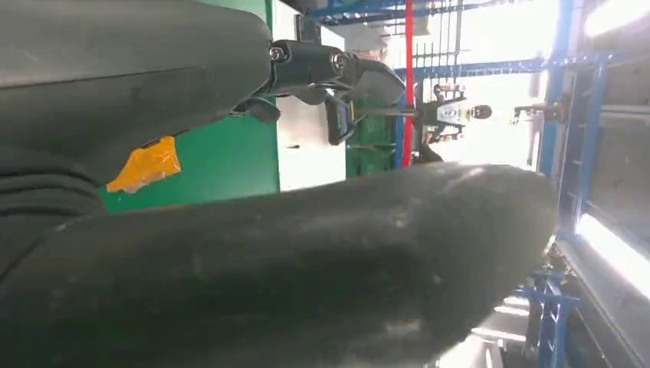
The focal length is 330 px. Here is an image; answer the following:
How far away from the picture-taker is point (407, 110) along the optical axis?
230.7 centimetres
